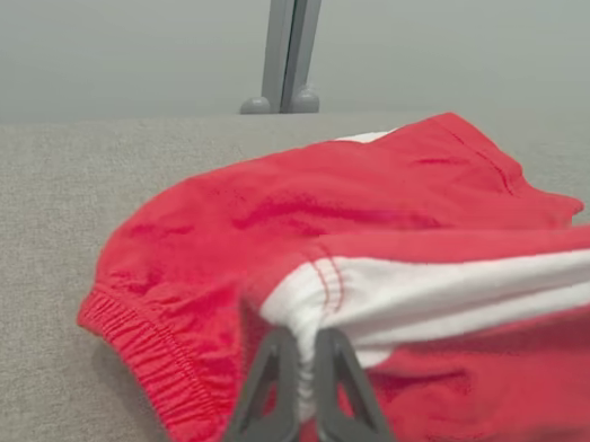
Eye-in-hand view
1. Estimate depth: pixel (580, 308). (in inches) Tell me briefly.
Measured from the camera, pixel (580, 308) is 4.9 in away.
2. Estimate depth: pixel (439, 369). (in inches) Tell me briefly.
Measured from the camera, pixel (439, 369) is 4.7 in away.
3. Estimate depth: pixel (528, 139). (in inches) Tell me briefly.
Measured from the camera, pixel (528, 139) is 18.5 in away.
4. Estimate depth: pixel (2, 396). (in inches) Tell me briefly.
Measured from the camera, pixel (2, 396) is 8.2 in away.
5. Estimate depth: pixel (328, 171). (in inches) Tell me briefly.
Measured from the camera, pixel (328, 171) is 12.6 in away.
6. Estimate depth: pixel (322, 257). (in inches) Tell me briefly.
Measured from the camera, pixel (322, 257) is 4.2 in away.
